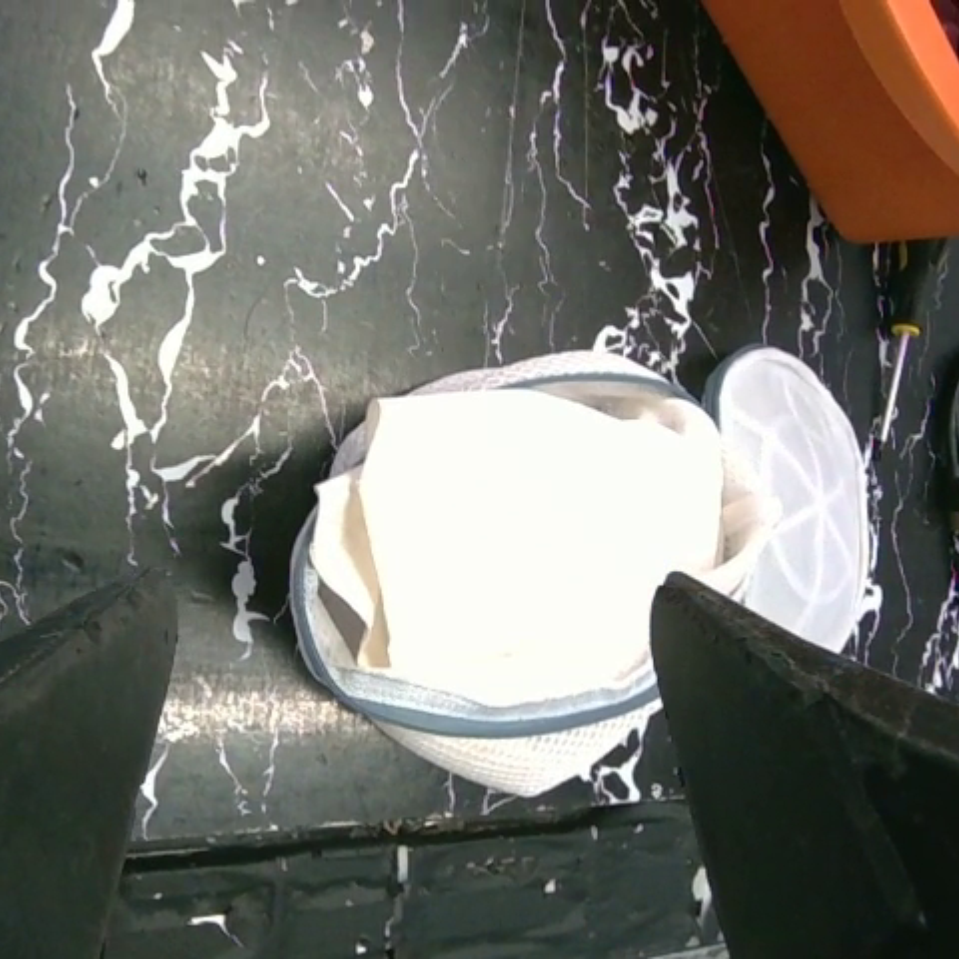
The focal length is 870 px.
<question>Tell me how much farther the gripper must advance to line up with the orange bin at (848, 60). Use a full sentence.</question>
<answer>Moving straight along its axis, the tool tip reaches the level of the orange bin after 29.2 centimeters.</answer>
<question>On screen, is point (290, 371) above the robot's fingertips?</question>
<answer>Yes.</answer>
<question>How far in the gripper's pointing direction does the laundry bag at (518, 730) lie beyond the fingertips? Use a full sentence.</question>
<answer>In the gripper's forward direction, the gap from the tips to the laundry bag at (518, 730) measures 2.8 centimeters.</answer>
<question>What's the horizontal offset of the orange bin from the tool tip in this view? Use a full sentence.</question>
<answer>Centering the tool tip on the orange bin calls for a sideways translation of 18.3 centimeters to the right.</answer>
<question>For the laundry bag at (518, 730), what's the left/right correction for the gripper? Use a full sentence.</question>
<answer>To be in line with the laundry bag at (518, 730), the fingertips should slide 3.1 centimeters to the right.</answer>
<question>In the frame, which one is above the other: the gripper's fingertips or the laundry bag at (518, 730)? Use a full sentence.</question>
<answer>The gripper's fingertips appear above the laundry bag at (518, 730) in the frame.</answer>
